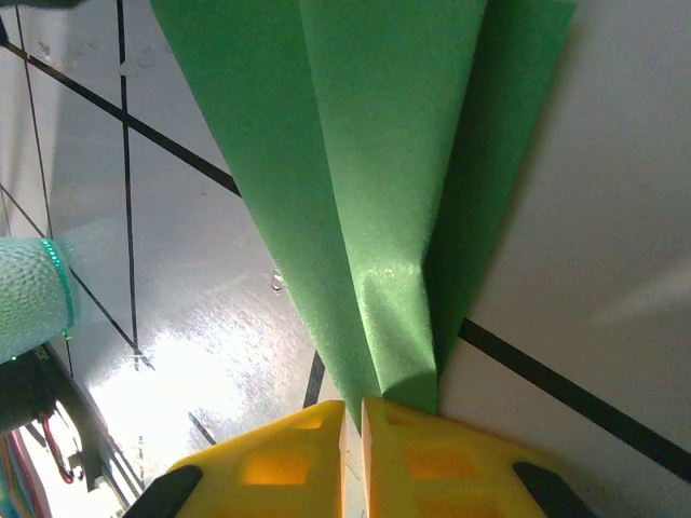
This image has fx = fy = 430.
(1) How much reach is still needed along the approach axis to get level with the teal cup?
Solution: about 11.6cm
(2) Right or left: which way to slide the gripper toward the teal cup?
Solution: left
